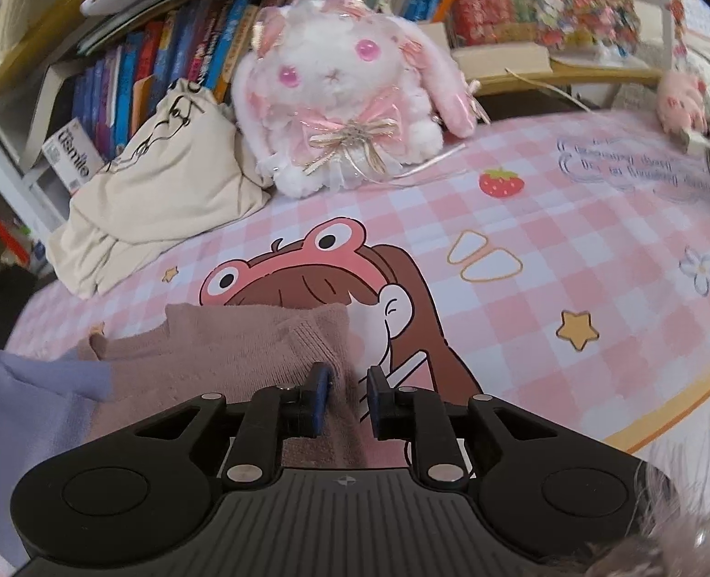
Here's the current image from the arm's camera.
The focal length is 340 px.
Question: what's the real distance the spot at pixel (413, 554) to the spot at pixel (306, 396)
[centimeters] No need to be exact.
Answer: 7 centimetres

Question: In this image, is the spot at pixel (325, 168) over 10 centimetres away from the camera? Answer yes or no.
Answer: Yes

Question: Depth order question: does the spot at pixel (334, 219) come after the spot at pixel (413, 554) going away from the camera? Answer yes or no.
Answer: Yes

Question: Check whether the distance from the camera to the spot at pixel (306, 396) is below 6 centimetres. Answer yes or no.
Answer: No

